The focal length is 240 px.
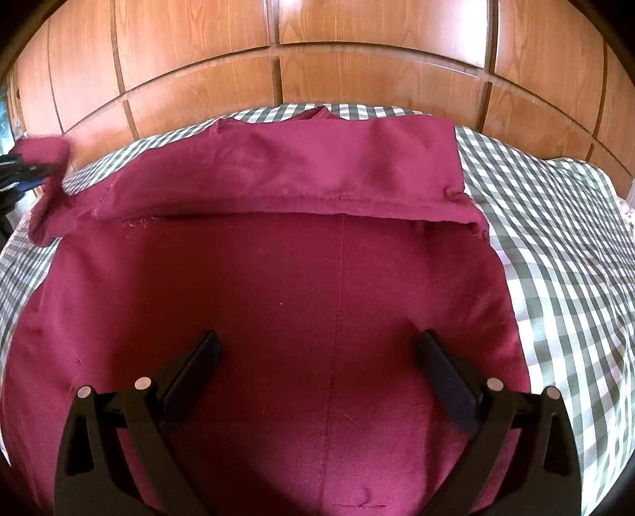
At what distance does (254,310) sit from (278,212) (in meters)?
0.067

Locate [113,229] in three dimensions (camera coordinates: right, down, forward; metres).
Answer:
(-0.189, -0.033, 0.167)

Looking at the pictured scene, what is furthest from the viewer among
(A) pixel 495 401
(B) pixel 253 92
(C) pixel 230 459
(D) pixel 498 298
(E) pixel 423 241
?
(B) pixel 253 92

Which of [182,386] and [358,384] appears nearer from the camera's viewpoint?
[182,386]

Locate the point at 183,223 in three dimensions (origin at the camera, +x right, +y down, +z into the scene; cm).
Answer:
(-9.7, -3.0, 15.7)

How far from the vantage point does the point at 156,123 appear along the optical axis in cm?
39.4

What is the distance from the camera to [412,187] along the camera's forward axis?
0.147 m

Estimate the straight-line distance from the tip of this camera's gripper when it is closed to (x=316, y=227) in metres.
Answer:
0.061

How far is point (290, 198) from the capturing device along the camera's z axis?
5.98 inches

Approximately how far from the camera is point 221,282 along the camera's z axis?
126 millimetres

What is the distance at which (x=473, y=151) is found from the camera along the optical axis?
264mm

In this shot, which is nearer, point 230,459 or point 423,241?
point 230,459

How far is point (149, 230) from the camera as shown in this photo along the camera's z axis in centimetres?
15.9

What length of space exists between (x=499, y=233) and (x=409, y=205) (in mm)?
85

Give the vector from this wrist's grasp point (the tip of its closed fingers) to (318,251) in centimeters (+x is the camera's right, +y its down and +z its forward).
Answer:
(-0.1, -4.4, 0.5)

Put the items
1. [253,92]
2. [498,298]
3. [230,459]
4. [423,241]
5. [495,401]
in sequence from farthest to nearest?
[253,92] → [423,241] → [498,298] → [230,459] → [495,401]

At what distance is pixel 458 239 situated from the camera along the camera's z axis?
0.131m

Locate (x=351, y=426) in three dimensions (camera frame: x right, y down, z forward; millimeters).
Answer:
(13, 64, 82)

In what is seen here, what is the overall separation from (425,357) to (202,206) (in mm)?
166

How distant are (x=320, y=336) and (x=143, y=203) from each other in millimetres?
185

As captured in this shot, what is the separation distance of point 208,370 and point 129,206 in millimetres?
176

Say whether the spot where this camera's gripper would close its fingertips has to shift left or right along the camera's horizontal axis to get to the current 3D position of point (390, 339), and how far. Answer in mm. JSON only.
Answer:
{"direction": "right", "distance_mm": 32}

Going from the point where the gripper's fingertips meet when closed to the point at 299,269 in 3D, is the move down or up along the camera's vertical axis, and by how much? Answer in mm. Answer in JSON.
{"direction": "up", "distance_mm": 34}

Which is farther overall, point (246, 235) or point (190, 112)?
point (190, 112)

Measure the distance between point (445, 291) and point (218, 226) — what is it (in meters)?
0.142

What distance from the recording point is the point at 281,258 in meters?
0.132

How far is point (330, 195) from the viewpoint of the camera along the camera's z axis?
0.149 meters
